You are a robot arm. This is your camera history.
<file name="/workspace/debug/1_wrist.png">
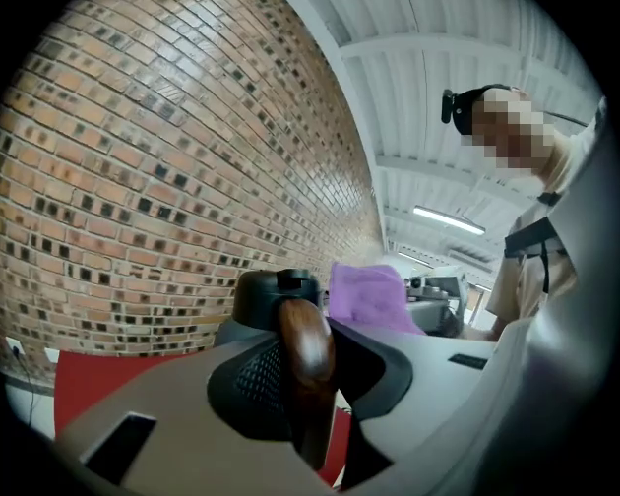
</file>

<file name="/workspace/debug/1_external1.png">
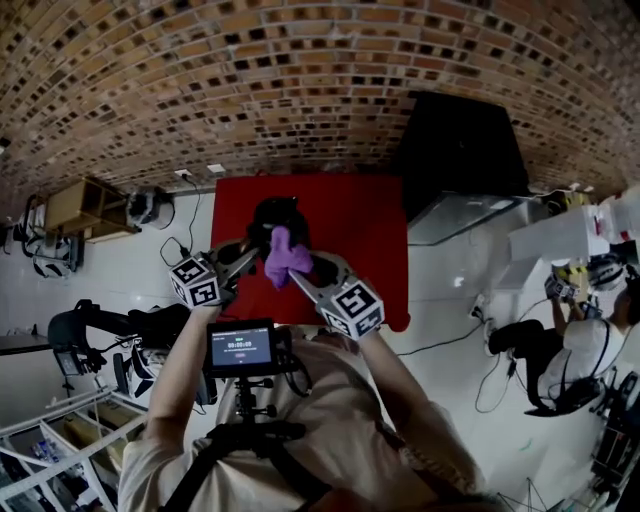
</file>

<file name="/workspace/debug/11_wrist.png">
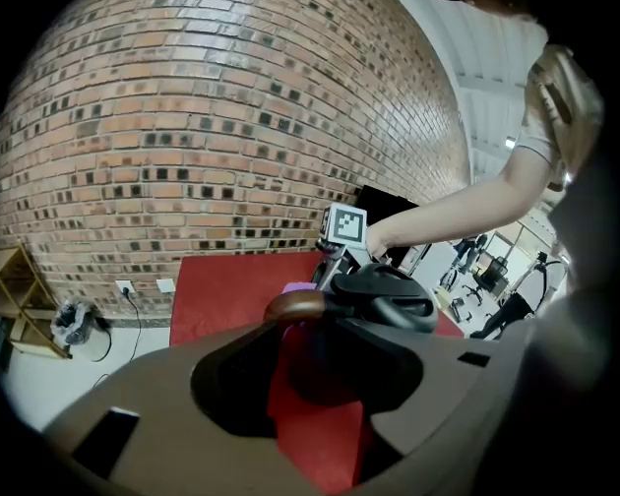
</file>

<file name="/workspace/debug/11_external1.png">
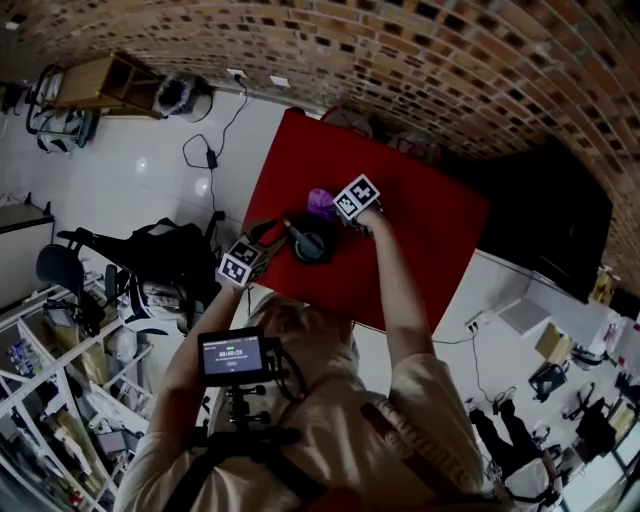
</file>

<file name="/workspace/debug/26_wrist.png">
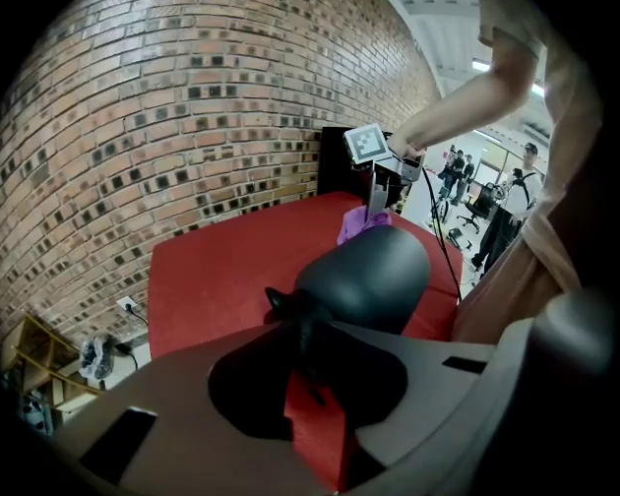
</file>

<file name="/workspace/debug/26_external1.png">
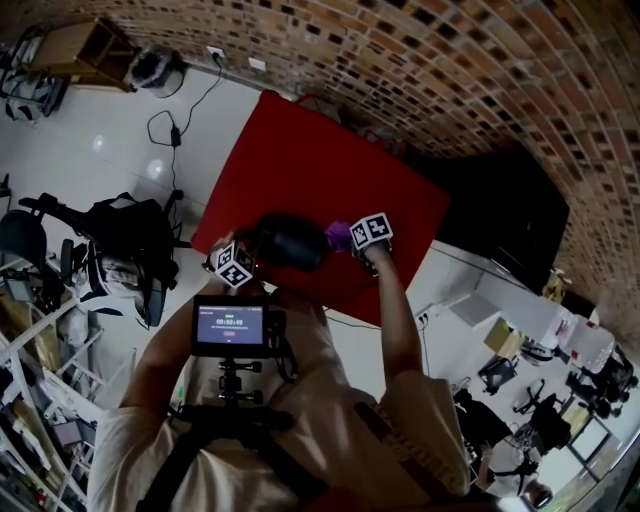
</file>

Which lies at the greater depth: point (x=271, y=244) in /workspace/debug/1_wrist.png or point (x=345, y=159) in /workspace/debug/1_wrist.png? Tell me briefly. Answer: It's point (x=345, y=159) in /workspace/debug/1_wrist.png.
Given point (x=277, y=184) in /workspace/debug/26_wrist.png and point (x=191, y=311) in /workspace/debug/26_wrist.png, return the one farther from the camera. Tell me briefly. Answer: The more distant is point (x=277, y=184) in /workspace/debug/26_wrist.png.
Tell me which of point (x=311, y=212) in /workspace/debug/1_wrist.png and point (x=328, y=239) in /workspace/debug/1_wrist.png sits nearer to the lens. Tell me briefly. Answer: I'd say point (x=311, y=212) in /workspace/debug/1_wrist.png.
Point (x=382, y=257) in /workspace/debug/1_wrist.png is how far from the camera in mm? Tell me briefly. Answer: Close to 5590 millimeters.
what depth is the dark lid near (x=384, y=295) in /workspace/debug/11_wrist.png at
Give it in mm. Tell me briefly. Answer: The camera is 106 millimeters from the dark lid near (x=384, y=295) in /workspace/debug/11_wrist.png.
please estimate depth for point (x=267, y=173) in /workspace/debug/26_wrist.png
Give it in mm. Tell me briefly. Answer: The depth is 665 millimeters.
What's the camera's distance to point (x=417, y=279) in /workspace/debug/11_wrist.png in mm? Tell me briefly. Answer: Roughly 1494 millimeters from the viewpoint.
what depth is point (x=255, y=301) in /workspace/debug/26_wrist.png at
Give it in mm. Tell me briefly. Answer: Estimated at 236 millimeters.
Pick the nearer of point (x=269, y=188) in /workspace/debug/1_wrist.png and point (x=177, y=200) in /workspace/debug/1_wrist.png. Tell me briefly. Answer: Point (x=177, y=200) in /workspace/debug/1_wrist.png is closest.
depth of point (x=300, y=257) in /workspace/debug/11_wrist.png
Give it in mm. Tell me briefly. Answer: 522 millimeters from the camera.
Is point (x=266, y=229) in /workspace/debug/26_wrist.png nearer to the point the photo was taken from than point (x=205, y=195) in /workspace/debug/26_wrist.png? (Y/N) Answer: Y
